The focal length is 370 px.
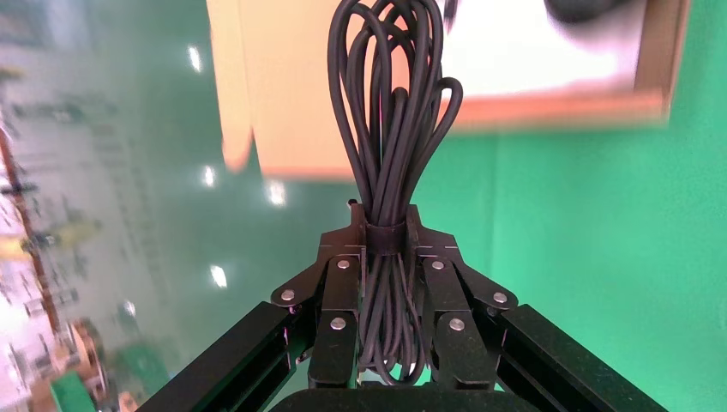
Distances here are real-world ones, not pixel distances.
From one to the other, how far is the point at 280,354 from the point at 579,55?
25.6 centimetres

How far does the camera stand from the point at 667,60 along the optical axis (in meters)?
0.21

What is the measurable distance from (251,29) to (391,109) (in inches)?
12.40

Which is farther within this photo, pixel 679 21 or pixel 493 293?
pixel 679 21

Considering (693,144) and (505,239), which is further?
(505,239)

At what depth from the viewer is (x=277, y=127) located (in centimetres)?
40.3

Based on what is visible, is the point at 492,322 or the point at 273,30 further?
the point at 273,30

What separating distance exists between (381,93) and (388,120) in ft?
0.04

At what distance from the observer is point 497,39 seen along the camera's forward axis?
0.27m

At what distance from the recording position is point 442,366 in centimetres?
8.4

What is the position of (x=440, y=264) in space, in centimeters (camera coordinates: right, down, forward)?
(2.5, 1.8, 12.3)

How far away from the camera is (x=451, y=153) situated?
31.5 centimetres

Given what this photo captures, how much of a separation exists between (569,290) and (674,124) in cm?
13.2

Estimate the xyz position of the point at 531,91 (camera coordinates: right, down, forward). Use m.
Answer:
(0.119, -0.085, 0.264)

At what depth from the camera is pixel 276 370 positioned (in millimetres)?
98

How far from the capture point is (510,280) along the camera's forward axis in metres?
0.31

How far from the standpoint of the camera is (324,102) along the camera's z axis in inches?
13.89

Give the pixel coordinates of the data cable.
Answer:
[390,112]
